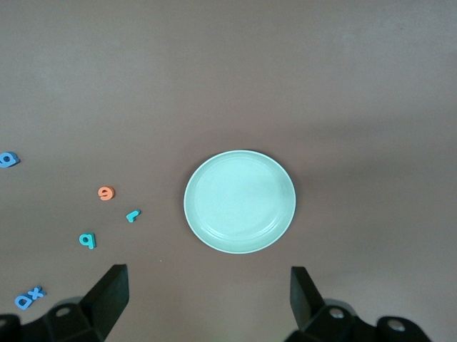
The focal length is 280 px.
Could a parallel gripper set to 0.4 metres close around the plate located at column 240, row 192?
Yes.
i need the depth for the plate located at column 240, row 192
Approximately 19.9 inches.
